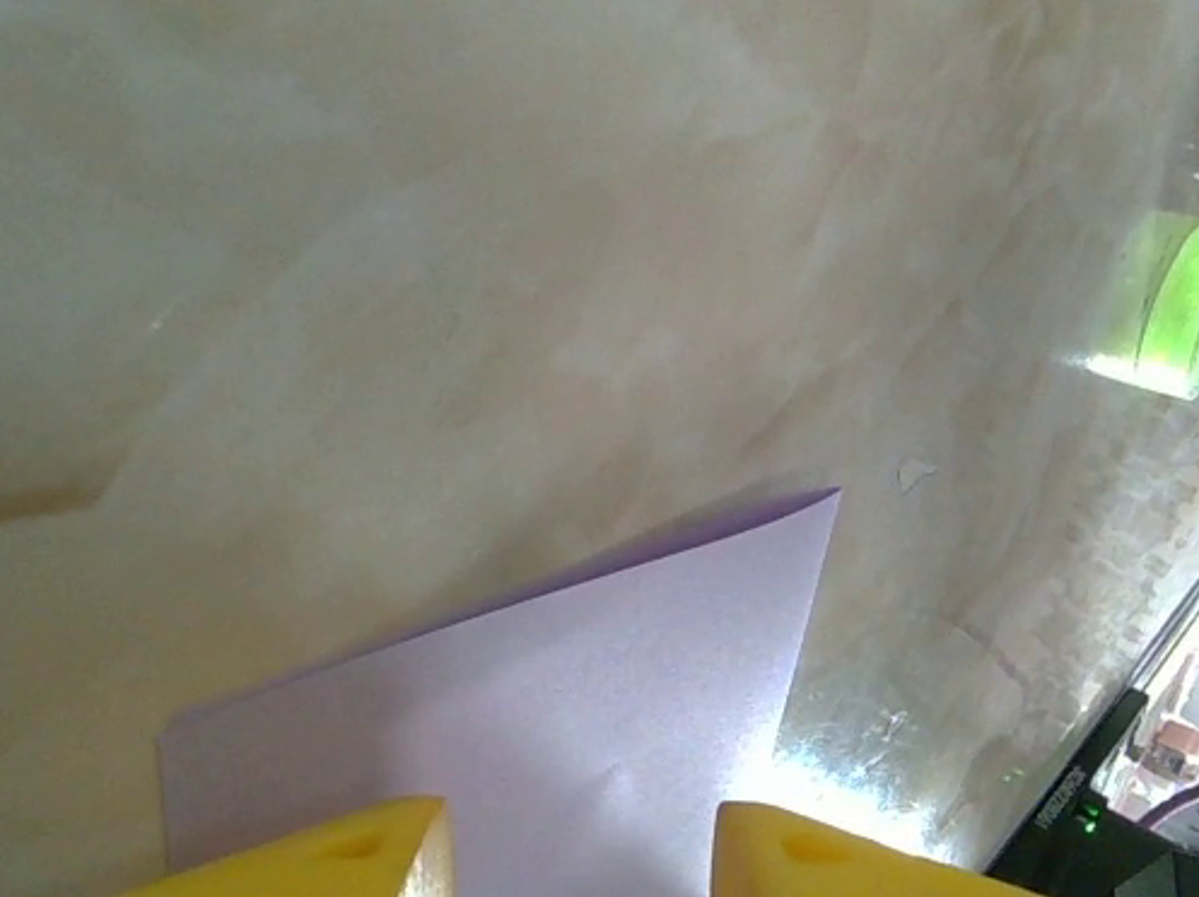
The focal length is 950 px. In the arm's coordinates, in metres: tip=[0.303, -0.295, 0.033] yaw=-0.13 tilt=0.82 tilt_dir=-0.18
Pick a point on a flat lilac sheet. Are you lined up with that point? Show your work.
Flat lilac sheet: at (544, 686)
Where the gripper would land if lowered vertically: (465, 759)
Gap right in the picture: about 0.012 m
Gap up in the picture: about 0.004 m
Picture right, in the arm's axes = (cos(yaw), sin(yaw)) = (cos(-0.13), sin(-0.13)) = (0.992, -0.130)
Picture up, in the arm's axes = (-sin(yaw), cos(yaw)) = (0.130, 0.992)
Move = gap right * picture right + gap up * picture up = 0.012 * (0.992, -0.130) + 0.004 * (0.130, 0.992) = (0.012, 0.002) m
Goal = tip + move = (0.303, -0.295) + (0.012, 0.002) = (0.315, -0.293) m
Distance to move = sqrt(0.012^2 + 0.002^2) = 0.012 m
Lined up (within 0.02 m)? 0.012 < 0.02, so yes
